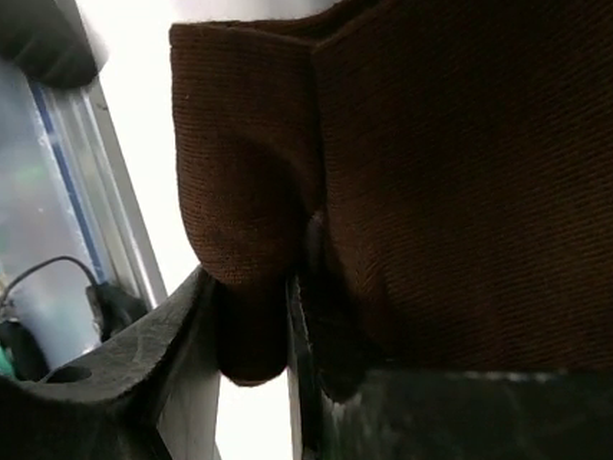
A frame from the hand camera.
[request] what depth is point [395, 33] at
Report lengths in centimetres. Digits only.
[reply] 9.6
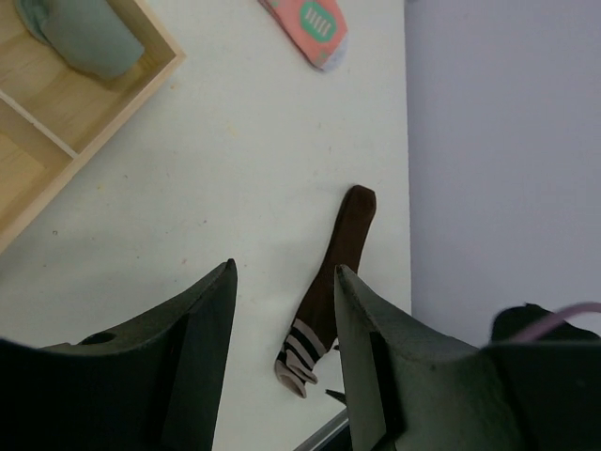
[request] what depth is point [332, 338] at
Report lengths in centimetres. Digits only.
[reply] 48.1
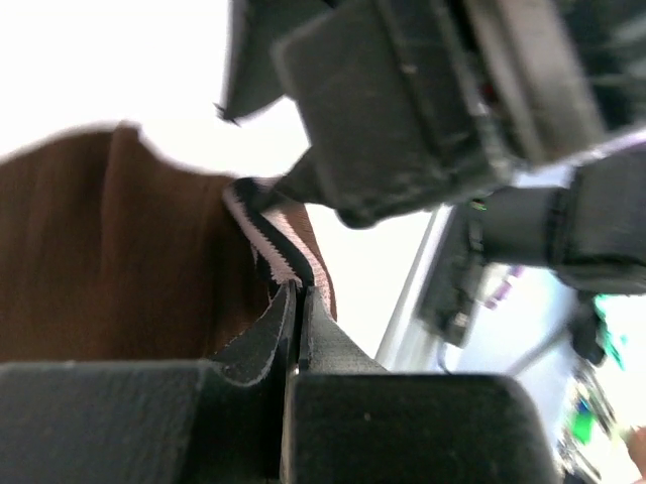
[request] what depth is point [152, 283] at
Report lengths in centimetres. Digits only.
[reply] 14.7
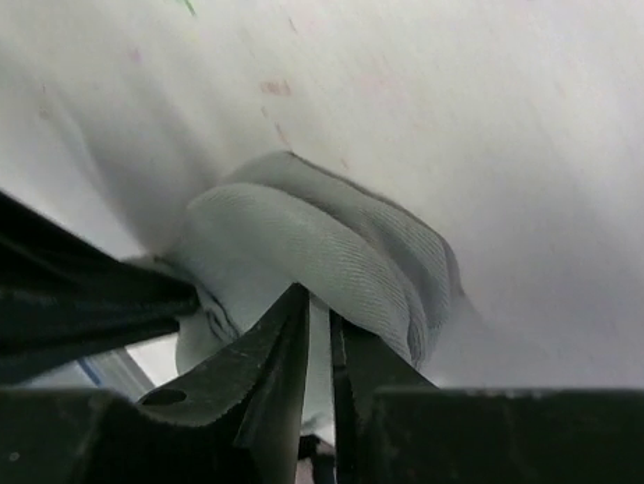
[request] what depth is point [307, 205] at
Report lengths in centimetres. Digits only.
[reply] 13.5
